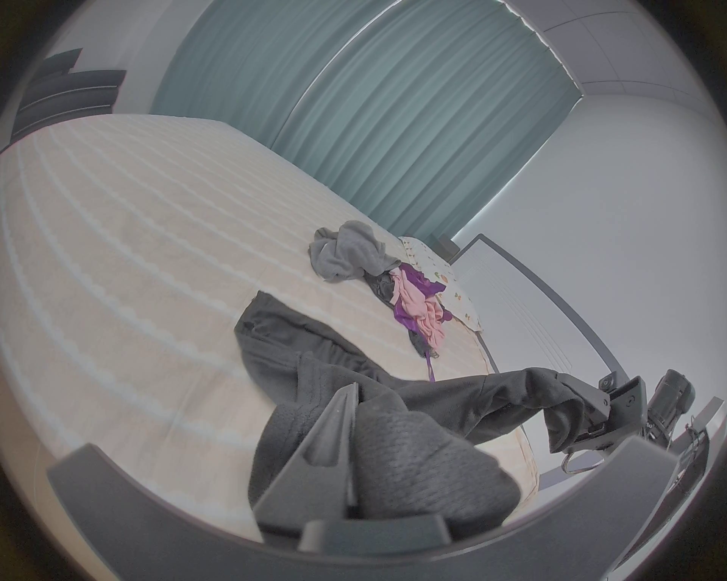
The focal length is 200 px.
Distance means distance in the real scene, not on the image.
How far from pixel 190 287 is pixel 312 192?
0.81m

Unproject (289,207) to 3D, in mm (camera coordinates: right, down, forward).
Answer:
(-238, -269, 584)

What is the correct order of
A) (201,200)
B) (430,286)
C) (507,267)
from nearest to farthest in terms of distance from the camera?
(201,200) → (430,286) → (507,267)

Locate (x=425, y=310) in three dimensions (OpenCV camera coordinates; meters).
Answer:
(0.180, 0.057, 0.544)

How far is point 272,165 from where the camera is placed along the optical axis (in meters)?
0.79

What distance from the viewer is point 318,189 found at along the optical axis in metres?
0.98

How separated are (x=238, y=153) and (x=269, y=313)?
83.3cm

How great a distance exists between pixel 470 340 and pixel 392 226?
46.55 inches

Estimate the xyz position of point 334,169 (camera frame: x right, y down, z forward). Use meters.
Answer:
(-0.226, -0.954, 1.391)

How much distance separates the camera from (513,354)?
2.355 ft

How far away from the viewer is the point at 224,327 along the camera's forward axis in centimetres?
21.8

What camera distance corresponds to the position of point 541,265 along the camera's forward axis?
80.0 cm

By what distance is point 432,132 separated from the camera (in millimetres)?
1196

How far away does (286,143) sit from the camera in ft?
4.14

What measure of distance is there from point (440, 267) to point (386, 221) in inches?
30.26

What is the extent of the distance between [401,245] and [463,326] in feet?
2.09

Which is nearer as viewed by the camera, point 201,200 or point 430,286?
point 201,200

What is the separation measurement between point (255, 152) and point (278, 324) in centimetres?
100.2

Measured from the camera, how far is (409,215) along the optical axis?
160.8 centimetres

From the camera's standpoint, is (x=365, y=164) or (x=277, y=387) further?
(x=365, y=164)

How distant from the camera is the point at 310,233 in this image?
553 mm

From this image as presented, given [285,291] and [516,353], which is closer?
[285,291]

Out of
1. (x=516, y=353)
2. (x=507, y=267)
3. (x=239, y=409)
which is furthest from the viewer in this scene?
(x=507, y=267)
